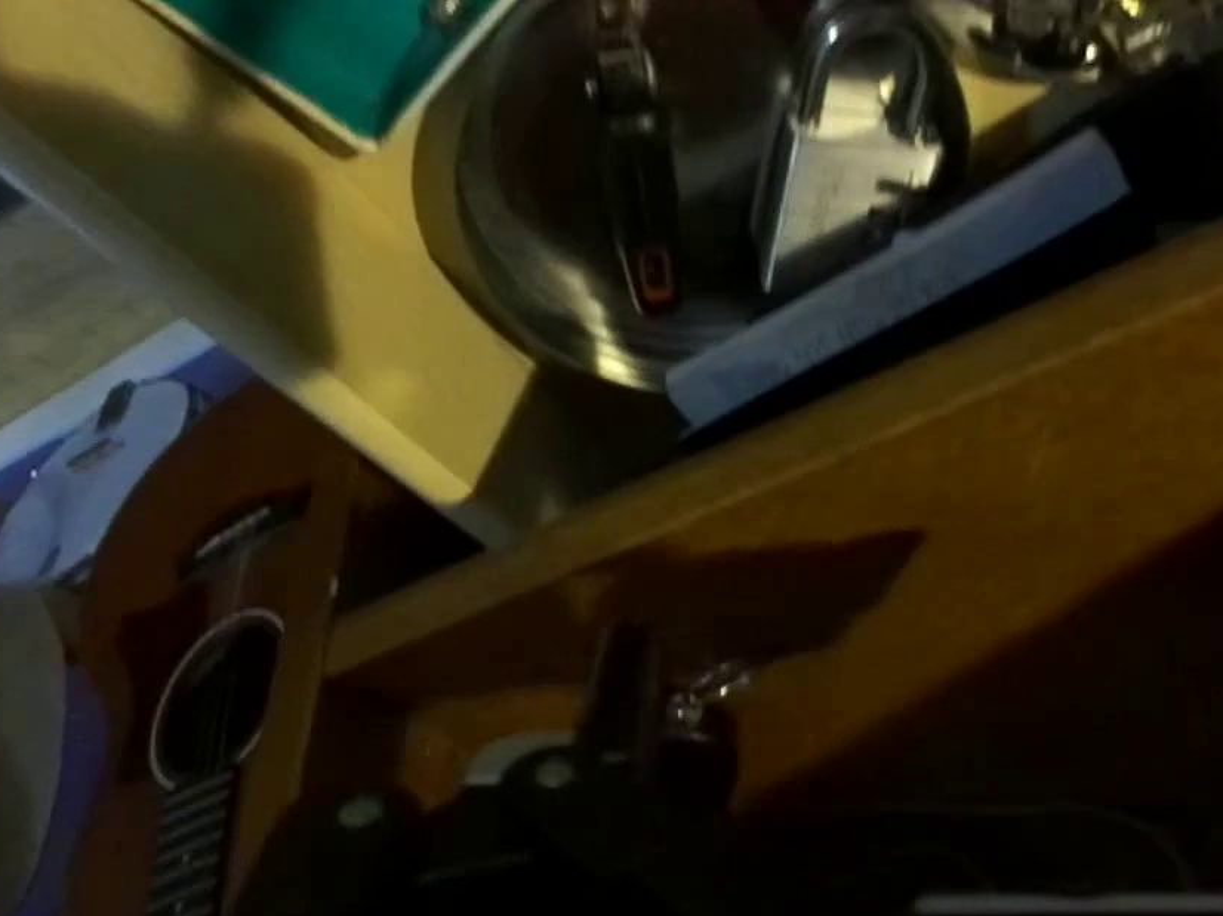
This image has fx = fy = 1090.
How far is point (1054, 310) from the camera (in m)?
0.19
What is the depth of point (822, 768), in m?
0.30
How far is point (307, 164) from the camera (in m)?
0.26
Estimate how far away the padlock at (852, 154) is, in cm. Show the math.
Actual span: about 4.3 cm
Endpoints: (777, 129), (939, 183)
Span in the image = sqrt((939 - 777)^2 + (183 - 129)^2) = 171 px
Distance from the camera = focal length * actual span / span in the image = 1090 * 4.3 / 171 = 27.4 cm
